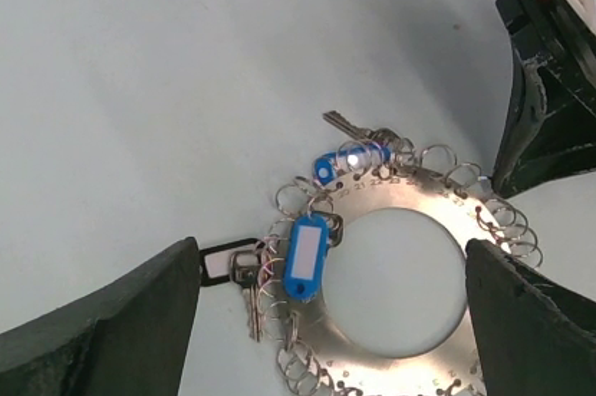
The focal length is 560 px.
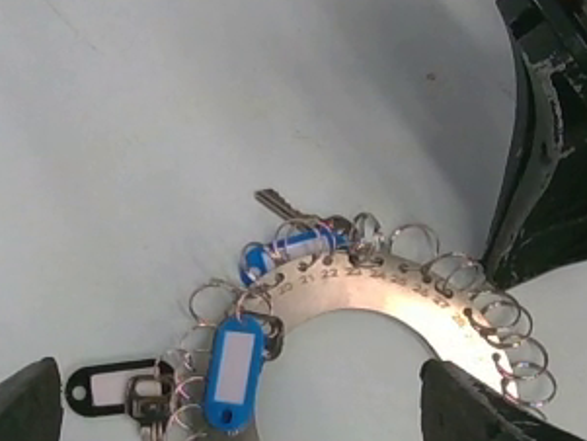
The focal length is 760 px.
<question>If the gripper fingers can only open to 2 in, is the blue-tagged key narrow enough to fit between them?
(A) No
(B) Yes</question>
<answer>B</answer>
